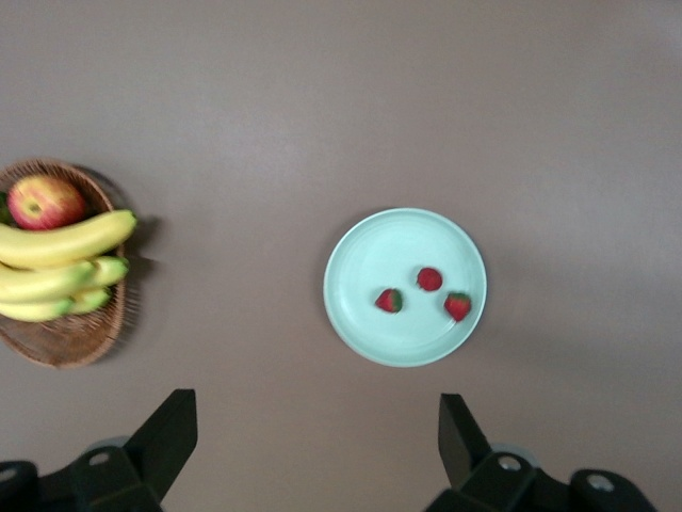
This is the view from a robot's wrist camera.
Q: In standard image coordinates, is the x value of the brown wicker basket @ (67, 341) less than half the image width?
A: yes
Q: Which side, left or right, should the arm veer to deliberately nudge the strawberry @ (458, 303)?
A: right
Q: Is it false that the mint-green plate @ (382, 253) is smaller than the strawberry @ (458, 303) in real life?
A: yes
